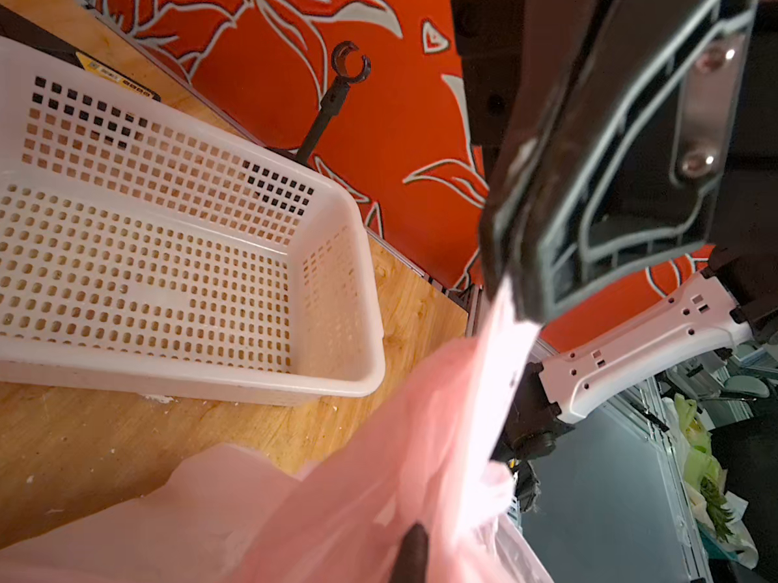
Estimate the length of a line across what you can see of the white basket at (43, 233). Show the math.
Physical span ≈ 25.2 cm
Edge pixels: (83, 387), (110, 83)
Span in pixels = √((110 − 83)² + (387 − 83)²) = 305 px
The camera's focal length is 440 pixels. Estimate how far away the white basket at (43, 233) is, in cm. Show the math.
Distance from the camera = focal length × physical span ÷ span in pixels = 440 × 25.2 ÷ 305 = 36.4 cm
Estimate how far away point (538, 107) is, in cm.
7.9
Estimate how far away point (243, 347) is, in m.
0.445
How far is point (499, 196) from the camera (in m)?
0.072
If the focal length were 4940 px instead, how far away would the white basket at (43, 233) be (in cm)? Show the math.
Distance from the camera = focal length × physical span ÷ span in pixels = 4940 × 25.2 ÷ 305 = 408.2 cm
